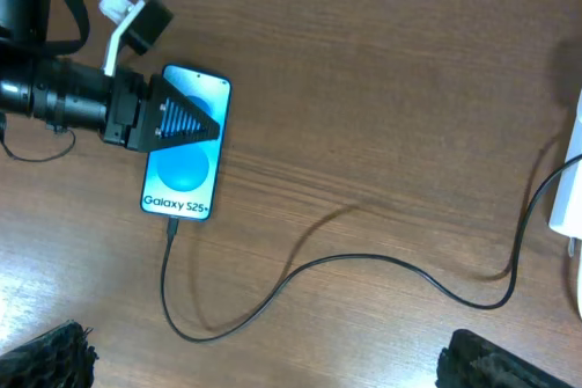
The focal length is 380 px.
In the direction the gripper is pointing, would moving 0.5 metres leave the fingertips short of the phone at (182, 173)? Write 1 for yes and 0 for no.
0

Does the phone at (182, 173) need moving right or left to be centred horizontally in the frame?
right

